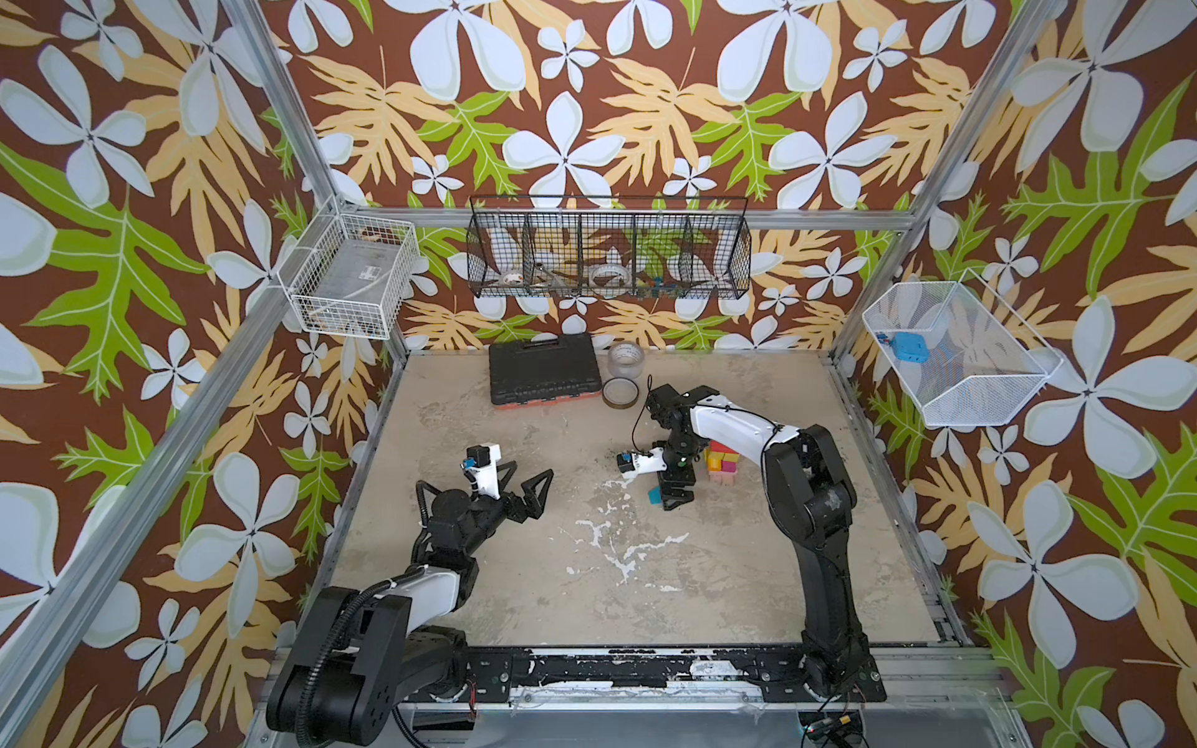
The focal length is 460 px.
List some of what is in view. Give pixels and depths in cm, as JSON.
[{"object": "white tape roll in basket", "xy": [603, 274], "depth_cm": 99.8}, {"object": "black red tool case", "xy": [547, 370], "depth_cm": 114.6}, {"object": "blue object in basket", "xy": [908, 346], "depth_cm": 87.1}, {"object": "white wire basket", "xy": [351, 276], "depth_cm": 87.6}, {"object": "clear tape roll", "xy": [626, 359], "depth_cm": 121.3}, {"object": "black base rail", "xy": [784, 674], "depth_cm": 75.6}]
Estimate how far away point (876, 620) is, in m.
0.818
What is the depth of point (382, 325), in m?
0.806
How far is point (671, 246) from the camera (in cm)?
98.1
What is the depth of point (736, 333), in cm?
121.8
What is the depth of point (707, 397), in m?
0.745
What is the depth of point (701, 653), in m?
0.785
